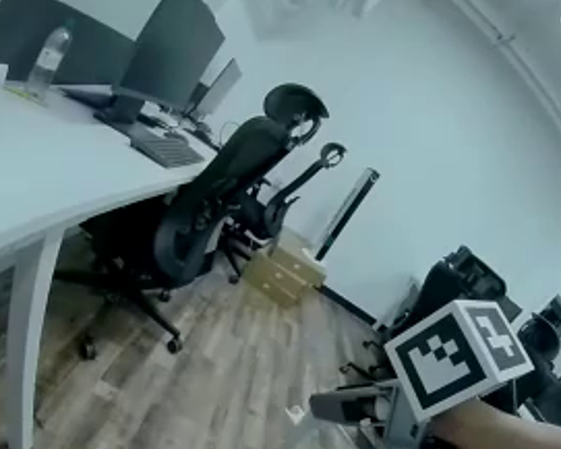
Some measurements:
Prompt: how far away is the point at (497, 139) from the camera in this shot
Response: Approximately 261.8 cm

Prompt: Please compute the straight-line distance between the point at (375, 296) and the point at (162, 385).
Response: Approximately 242.0 cm

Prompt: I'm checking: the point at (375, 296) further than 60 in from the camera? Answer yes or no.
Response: Yes

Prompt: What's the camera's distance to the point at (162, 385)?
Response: Approximately 112.9 cm

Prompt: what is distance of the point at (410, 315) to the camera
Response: Approximately 167.2 cm

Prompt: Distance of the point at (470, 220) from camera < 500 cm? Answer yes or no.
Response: Yes

